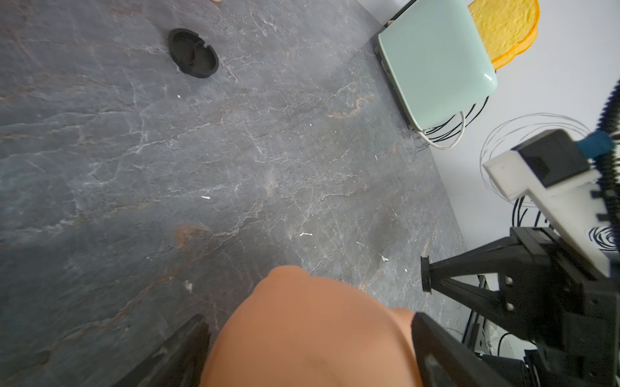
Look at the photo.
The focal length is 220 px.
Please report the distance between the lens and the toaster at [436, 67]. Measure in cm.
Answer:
42.8 centimeters
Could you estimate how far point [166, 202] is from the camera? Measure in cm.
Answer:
13.2 centimeters
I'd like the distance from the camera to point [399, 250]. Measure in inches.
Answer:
12.3 inches
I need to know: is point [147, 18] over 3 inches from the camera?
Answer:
yes
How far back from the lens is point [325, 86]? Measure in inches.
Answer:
11.8 inches
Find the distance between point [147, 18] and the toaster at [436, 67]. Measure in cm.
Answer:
47.5 centimeters
